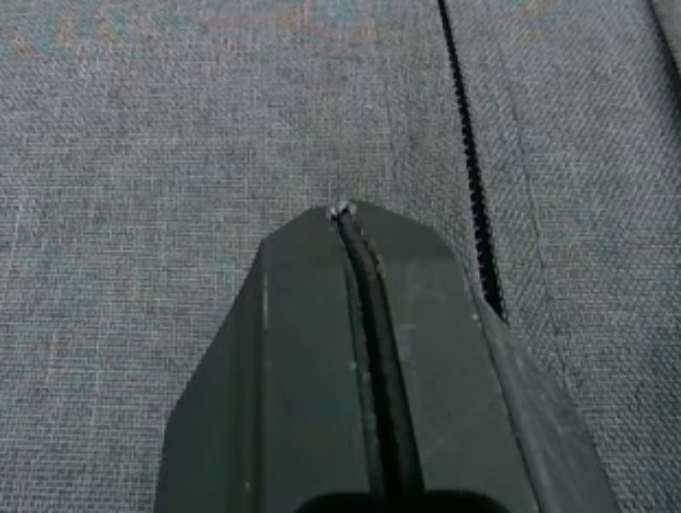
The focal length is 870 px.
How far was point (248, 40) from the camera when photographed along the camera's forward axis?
136mm

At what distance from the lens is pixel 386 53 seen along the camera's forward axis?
13.2 cm

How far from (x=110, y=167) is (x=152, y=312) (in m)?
0.026

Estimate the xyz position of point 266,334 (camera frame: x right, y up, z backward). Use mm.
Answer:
(-6, -7, -74)

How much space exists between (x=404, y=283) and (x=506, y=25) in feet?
0.238

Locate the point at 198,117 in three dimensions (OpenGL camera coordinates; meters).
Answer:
(-0.021, 0.020, -0.122)

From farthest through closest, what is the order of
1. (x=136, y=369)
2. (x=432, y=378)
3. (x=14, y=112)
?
(x=14, y=112) > (x=136, y=369) > (x=432, y=378)

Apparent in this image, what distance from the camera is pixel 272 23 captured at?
14.0 cm

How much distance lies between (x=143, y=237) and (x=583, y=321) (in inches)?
2.06

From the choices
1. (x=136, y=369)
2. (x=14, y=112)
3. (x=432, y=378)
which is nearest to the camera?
(x=432, y=378)

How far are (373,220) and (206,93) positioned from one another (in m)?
0.044

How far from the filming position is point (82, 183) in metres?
0.113

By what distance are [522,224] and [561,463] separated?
4.3 centimetres

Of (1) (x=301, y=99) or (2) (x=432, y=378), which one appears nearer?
(2) (x=432, y=378)

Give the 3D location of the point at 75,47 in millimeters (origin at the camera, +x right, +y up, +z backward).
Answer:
(-43, 34, -135)

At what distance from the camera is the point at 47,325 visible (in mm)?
98

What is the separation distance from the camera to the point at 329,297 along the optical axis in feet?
0.261

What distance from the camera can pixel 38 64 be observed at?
0.432 feet

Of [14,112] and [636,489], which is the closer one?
[636,489]

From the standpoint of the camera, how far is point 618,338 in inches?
3.76

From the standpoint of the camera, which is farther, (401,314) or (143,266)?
(143,266)

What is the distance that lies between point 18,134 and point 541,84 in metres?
0.076

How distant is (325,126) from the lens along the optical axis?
0.119m
